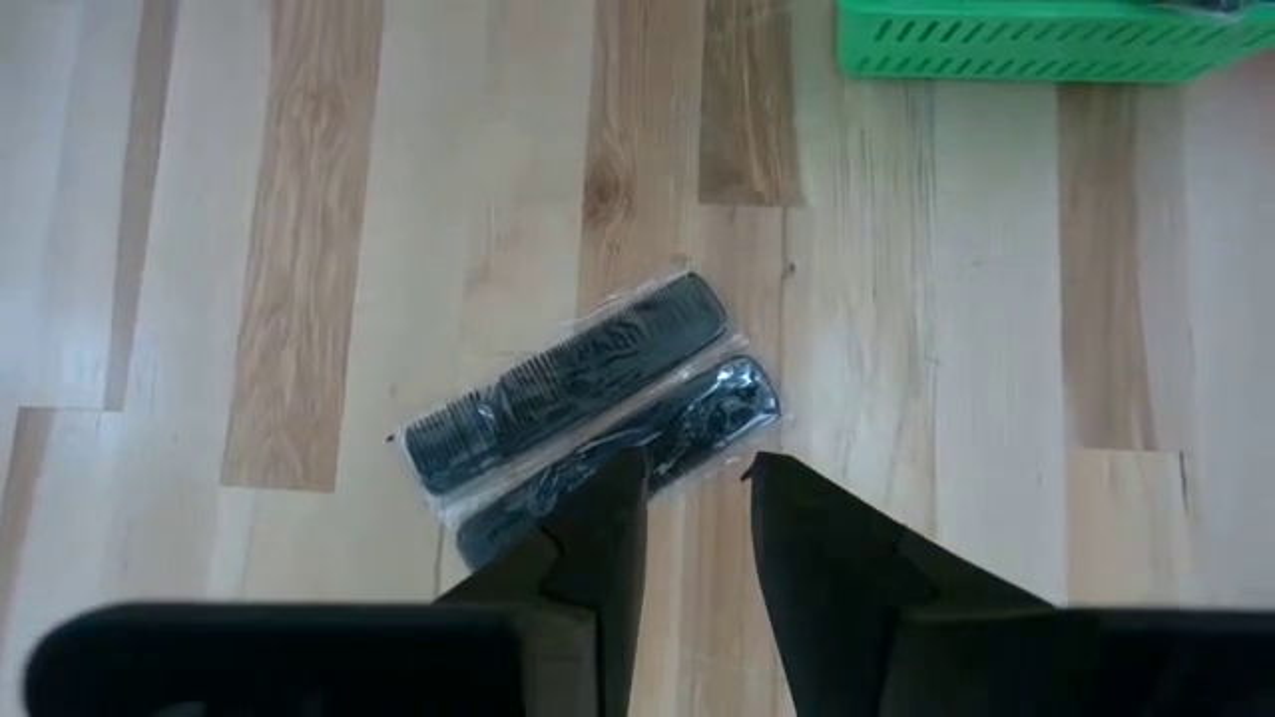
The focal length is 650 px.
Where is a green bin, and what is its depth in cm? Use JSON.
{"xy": [1020, 40], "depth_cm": 20.7}
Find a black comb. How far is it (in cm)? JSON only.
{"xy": [604, 365], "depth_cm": 23.9}
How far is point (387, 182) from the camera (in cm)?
25.5
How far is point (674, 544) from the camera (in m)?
0.231
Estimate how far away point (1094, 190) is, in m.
0.234
